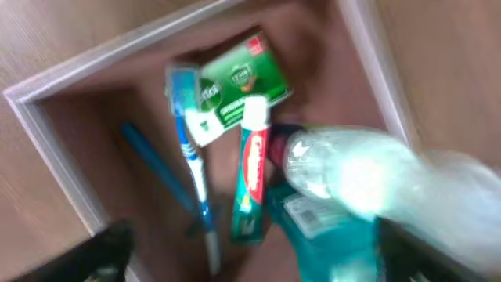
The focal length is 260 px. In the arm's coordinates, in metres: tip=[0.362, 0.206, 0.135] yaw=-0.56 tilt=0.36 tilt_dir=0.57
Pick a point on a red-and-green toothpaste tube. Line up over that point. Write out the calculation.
Red-and-green toothpaste tube: pixel (250, 172)
Spot straight below the gripper: (223, 161)
Offset right in the image ≈ 0.020 m
Offset up in the image ≈ -0.004 m
Image right, in the arm's axes = (cos(yaw), sin(yaw)) = (cos(-0.56), sin(-0.56)) = (0.847, -0.531)
Image up, in the arm's axes = (-sin(yaw), cos(yaw)) = (0.531, 0.847)
Move = offset right × image right + offset up × image up = 0.020 × (0.847, -0.531) + (-0.004) × (0.531, 0.847) = (0.015, -0.014) m
New position = tip + move = (0.362, 0.206) + (0.015, -0.014) = (0.377, 0.192) m
Length of the move = √(0.015² + (-0.014)²) = 0.021 m
Lined up to begin with (within 0.02 m)? 0.021 ≥ 0.02, so no
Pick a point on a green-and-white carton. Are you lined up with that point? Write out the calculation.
Green-and-white carton: pixel (234, 89)
Spot straight below the gripper: (223, 161)
Offset right in the image ≈ 0.006 m
Offset up in the image ≈ 0.063 m
Image right, in the arm's axes = (cos(yaw), sin(yaw)) = (cos(-0.56), sin(-0.56)) = (0.847, -0.531)
Image up, in the arm's axes = (-sin(yaw), cos(yaw)) = (0.531, 0.847)
Move = offset right × image right + offset up × image up = 0.006 × (0.847, -0.531) + 0.063 × (0.531, 0.847) = (0.039, 0.050) m
New position = tip + move = (0.362, 0.206) + (0.039, 0.050) = (0.401, 0.256) m
Length of the move = √(0.039² + 0.050²) = 0.063 m
Lined up (within 0.02 m)? 0.063 ≥ 0.02, so no
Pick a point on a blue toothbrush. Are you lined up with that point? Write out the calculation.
Blue toothbrush: pixel (192, 157)
Spot straight below the gripper: (223, 161)
Offset right in the image ≈ -0.027 m
Offset up in the image ≈ 0.009 m
Image right, in the arm's axes = (cos(yaw), sin(yaw)) = (cos(-0.56), sin(-0.56)) = (0.847, -0.531)
Image up, in the arm's axes = (-sin(yaw), cos(yaw)) = (0.531, 0.847)
Move = offset right × image right + offset up × image up = -0.027 × (0.847, -0.531) + 0.009 × (0.531, 0.847) = (-0.018, 0.022) m
New position = tip + move = (0.362, 0.206) + (-0.018, 0.022) = (0.344, 0.228) m
Length of the move = √((-0.018)² + 0.022²) = 0.028 m
Lined up (within 0.02 m)? 0.028 ≥ 0.02, so no
